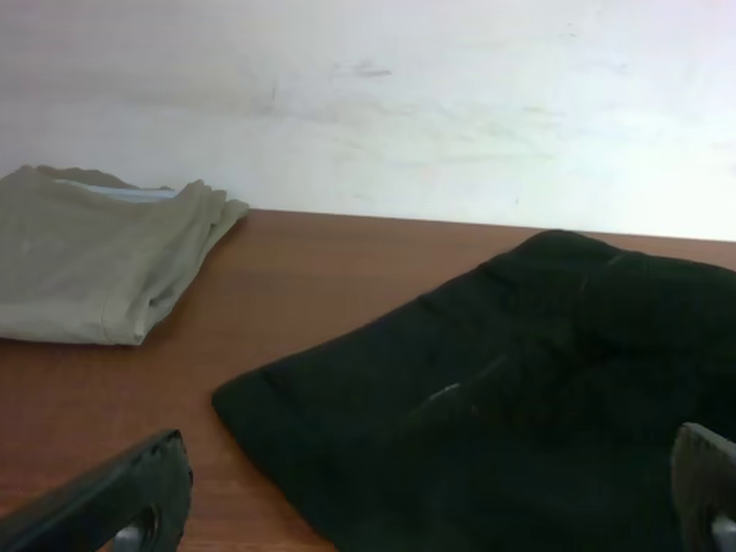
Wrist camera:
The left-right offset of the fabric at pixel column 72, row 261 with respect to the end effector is 29.3 centimeters to the left.
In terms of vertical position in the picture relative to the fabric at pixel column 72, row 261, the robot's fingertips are further down.
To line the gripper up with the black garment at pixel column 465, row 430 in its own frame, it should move 2.1 centimeters to the right and 16.3 centimeters down.
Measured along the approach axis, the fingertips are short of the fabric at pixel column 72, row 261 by 29.3 centimeters.
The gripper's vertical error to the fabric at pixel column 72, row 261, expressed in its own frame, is 9.2 centimeters down.
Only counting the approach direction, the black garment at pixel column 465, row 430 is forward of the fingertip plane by 18.0 centimeters.
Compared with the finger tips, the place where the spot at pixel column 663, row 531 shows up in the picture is lower.
